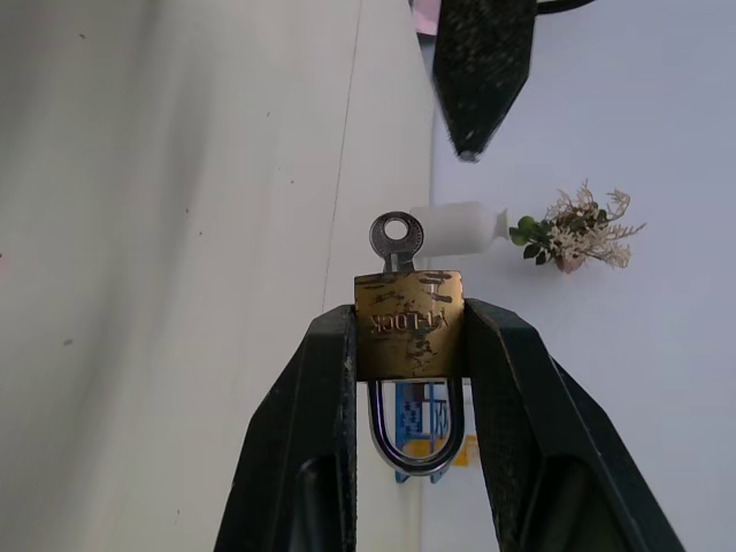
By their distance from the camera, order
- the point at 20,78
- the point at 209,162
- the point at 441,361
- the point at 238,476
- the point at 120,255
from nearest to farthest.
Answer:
1. the point at 238,476
2. the point at 441,361
3. the point at 20,78
4. the point at 120,255
5. the point at 209,162

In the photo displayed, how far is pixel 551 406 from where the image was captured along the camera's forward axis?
64 millimetres

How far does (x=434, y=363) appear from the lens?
9.4 centimetres

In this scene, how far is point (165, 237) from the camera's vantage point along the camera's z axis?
198 mm

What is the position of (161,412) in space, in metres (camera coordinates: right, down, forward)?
(-0.086, 0.058, 0.191)

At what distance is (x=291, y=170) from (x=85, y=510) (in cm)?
23.2

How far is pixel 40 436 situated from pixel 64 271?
0.053m

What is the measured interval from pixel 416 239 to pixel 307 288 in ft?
0.796

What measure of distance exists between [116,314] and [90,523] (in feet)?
0.243

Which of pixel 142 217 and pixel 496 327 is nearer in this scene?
pixel 496 327

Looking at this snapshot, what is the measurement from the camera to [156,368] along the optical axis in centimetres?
19.0

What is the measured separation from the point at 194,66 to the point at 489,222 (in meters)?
0.516

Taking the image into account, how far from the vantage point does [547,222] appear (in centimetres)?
67.3

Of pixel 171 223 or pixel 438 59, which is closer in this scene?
pixel 438 59

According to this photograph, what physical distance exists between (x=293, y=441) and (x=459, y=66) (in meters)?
0.096

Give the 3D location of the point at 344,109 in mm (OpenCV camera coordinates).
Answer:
(-18, -159, 433)

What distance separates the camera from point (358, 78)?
474 mm

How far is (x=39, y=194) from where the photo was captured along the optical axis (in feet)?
0.472

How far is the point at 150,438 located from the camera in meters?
0.185

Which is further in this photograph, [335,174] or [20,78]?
[335,174]

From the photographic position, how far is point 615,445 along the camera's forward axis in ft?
0.203

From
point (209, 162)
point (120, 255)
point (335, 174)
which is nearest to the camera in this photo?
point (120, 255)

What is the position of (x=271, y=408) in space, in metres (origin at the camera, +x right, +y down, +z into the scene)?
(-0.014, 0.020, 0.069)
